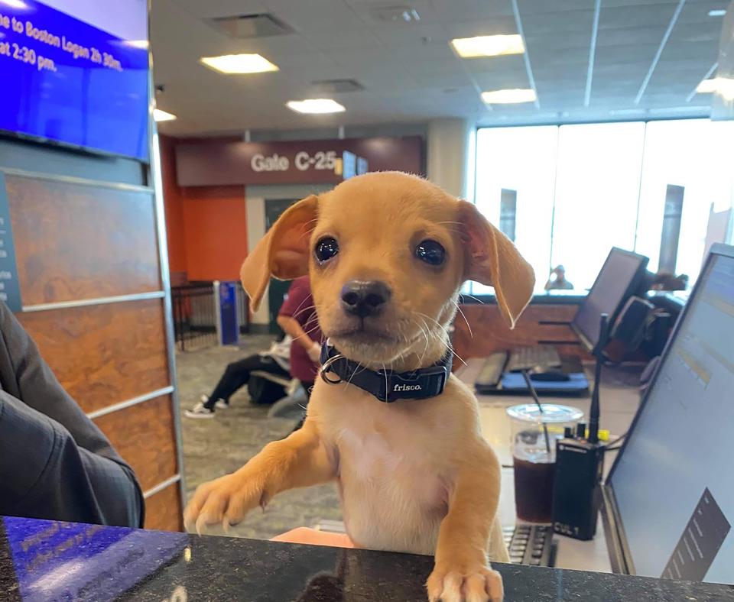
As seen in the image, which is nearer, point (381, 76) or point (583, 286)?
point (381, 76)

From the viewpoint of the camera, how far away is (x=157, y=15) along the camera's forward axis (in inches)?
163

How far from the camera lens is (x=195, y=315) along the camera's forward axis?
9086 millimetres

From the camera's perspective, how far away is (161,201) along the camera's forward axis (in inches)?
99.3

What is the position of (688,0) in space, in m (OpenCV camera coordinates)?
(2.27, -2.13, 3.85)

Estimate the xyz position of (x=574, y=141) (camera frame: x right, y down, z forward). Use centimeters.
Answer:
(323, -248, 848)

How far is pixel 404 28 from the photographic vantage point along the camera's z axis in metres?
4.44

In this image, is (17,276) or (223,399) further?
(223,399)

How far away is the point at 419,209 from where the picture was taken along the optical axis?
2.27ft

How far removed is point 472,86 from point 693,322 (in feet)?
19.7

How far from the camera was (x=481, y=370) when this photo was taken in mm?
2254

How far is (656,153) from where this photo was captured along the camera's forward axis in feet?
26.7

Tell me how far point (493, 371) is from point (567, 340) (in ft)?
1.85

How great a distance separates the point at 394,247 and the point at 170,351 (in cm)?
213

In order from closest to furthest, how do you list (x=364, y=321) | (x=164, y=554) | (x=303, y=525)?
(x=164, y=554)
(x=364, y=321)
(x=303, y=525)

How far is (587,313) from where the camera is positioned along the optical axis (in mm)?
2227

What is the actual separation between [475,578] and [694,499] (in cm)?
34

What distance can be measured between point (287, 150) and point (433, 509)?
8566mm

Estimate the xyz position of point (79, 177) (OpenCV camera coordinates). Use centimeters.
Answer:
(-109, -47, 206)

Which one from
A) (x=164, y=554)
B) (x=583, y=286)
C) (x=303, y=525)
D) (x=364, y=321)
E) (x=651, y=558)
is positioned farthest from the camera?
(x=583, y=286)

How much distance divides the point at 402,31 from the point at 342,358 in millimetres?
4471

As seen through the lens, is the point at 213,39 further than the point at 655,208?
No

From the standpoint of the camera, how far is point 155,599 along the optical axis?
0.38 meters
